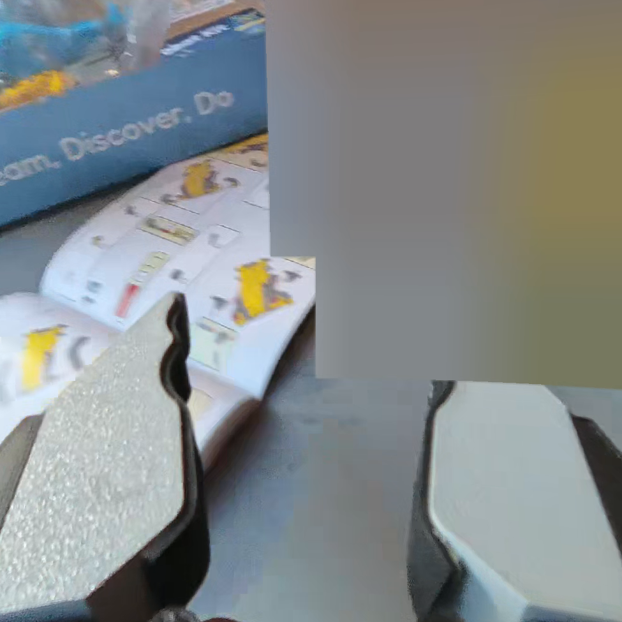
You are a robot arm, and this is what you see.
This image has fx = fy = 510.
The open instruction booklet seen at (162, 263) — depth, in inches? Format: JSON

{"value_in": 9.5}

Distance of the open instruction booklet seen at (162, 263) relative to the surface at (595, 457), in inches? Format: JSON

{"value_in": 8.0}

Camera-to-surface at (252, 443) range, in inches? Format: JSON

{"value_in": 7.7}

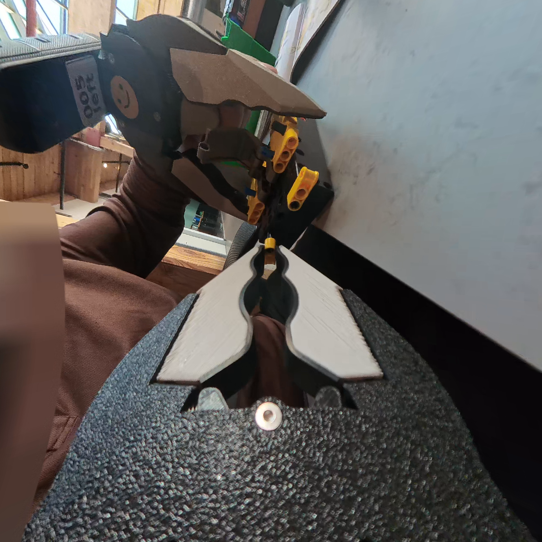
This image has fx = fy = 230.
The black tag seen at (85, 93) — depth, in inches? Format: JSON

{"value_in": 6.0}

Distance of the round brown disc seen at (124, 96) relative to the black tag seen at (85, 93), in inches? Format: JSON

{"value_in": 0.9}

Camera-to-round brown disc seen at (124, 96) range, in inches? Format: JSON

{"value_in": 6.5}

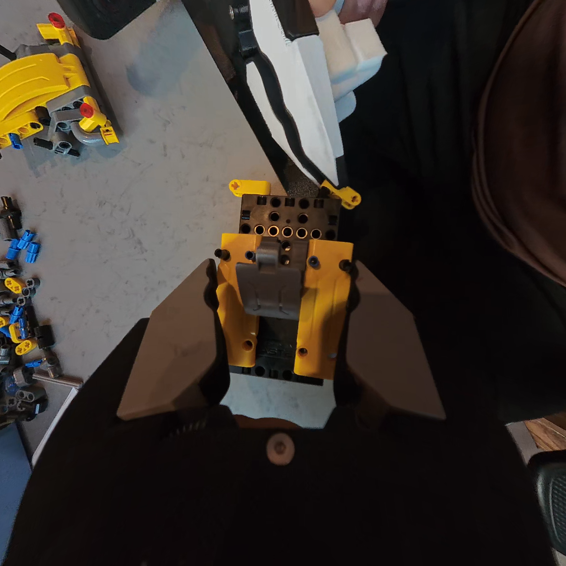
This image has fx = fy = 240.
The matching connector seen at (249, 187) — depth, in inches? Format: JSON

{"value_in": 5.4}

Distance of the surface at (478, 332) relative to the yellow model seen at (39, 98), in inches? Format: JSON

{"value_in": 15.9}

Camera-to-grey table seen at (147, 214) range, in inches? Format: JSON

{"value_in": 6.7}

